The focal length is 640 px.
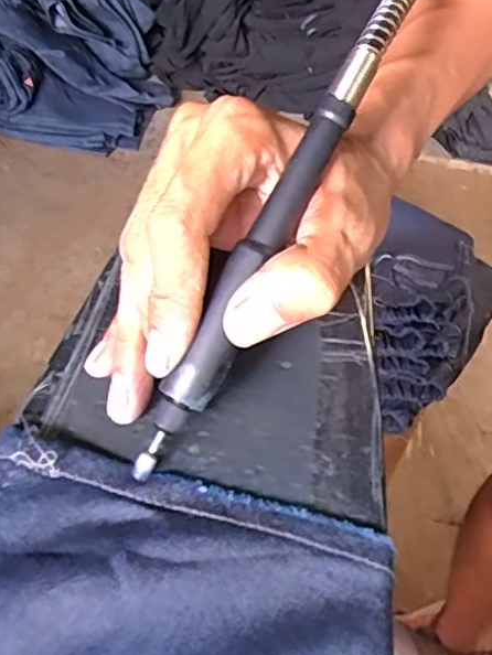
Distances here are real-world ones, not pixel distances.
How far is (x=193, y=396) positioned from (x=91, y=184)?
1613 mm

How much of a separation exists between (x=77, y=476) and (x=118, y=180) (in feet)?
5.40

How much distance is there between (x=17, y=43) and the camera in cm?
184.3

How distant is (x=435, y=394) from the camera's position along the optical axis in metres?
0.67

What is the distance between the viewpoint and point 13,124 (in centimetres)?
179.5

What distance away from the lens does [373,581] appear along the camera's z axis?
0.678ft

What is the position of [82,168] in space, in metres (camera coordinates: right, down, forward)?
(-0.469, -0.457, 1.809)

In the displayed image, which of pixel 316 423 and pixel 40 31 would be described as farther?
pixel 40 31

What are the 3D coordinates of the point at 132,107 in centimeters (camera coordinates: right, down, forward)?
(-33.8, -65.5, 185.5)

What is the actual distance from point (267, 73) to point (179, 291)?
193.0cm

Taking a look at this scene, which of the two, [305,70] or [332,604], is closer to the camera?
[332,604]

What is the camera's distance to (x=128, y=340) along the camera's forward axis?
237 mm

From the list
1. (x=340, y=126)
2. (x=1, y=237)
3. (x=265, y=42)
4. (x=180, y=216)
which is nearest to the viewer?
(x=180, y=216)

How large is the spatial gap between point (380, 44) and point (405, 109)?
5.2 centimetres

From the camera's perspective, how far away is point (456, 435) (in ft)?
4.27

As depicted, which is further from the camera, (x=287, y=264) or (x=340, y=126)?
(x=340, y=126)

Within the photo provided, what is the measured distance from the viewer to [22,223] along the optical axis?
155.2cm

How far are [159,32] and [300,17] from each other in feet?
1.64

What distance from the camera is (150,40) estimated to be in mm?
2022

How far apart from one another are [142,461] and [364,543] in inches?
2.99

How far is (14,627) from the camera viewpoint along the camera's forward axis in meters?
0.20

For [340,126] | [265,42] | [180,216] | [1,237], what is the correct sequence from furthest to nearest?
[265,42]
[1,237]
[340,126]
[180,216]

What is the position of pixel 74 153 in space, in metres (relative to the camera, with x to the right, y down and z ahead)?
(-0.488, -0.495, 1.793)
